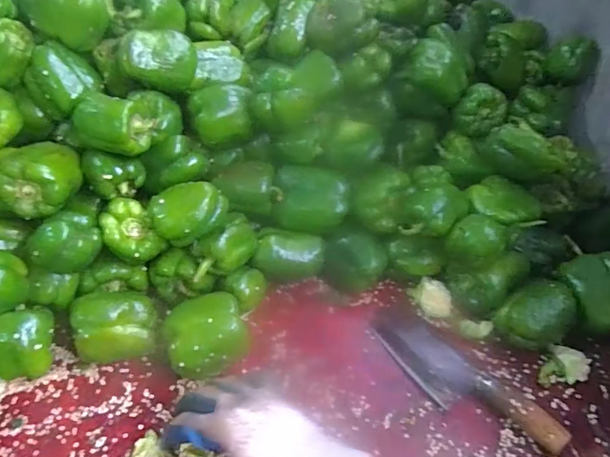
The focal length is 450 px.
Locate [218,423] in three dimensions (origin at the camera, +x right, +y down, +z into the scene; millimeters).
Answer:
(-65, 148, 337)

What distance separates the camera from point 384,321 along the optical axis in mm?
545

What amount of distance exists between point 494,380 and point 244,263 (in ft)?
0.993

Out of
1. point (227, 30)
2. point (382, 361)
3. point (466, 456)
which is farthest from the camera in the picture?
point (227, 30)

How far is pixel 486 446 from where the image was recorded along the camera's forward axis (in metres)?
0.451

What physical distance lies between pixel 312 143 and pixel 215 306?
0.221m

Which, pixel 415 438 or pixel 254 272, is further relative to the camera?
pixel 254 272

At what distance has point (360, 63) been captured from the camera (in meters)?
0.538

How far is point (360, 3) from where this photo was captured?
0.514 meters

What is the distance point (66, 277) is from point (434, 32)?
21.50 inches

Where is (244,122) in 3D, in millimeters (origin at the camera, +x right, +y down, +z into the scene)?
(-73, -127, 536)

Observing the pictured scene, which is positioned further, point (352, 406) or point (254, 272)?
point (254, 272)

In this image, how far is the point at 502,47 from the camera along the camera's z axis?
24.98 inches

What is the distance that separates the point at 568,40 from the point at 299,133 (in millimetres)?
422

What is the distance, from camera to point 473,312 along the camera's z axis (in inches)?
21.27

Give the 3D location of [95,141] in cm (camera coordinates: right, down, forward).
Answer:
(-22.0, -9.1, 46.6)

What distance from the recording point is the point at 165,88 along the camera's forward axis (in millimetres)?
507

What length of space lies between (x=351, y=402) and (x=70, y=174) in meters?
0.382

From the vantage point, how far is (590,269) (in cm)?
53.4

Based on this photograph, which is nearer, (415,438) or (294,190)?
(415,438)

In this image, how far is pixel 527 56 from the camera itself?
0.693m

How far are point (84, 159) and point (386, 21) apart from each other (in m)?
0.394

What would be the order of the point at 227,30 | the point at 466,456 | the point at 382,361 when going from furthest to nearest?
1. the point at 227,30
2. the point at 382,361
3. the point at 466,456
